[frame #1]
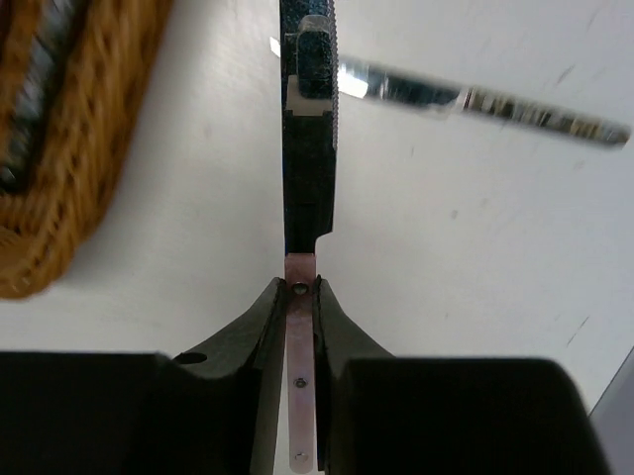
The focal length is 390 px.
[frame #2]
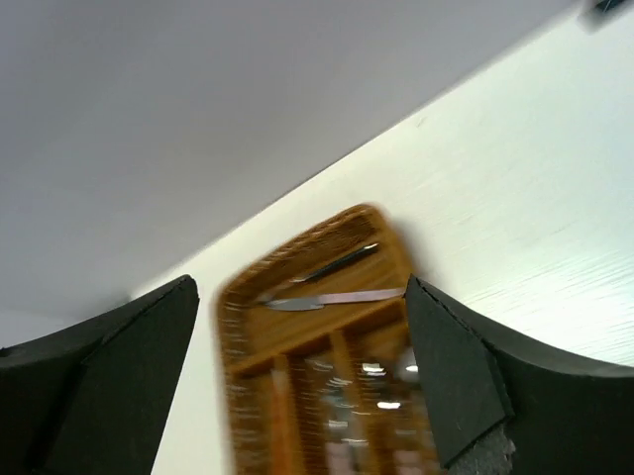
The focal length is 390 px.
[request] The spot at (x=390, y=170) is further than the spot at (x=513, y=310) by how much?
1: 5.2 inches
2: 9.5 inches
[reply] 1
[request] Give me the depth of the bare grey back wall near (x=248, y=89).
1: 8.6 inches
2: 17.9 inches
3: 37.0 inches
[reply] 2
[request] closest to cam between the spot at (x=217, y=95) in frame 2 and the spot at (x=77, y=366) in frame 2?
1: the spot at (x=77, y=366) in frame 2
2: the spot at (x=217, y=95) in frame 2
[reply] 1
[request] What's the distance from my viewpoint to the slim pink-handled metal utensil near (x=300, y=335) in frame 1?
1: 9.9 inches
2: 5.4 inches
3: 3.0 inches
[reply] 2
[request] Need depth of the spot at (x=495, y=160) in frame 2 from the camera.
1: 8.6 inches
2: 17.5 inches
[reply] 2
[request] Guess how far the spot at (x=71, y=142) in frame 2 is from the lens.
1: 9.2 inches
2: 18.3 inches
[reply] 2
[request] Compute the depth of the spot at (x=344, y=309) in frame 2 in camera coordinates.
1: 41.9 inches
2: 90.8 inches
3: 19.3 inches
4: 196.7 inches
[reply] 3
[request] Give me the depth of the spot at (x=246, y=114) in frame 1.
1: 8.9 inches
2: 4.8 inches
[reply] 1
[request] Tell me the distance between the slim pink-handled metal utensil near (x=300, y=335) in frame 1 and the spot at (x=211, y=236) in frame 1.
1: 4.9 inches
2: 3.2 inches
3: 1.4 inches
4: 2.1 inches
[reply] 1
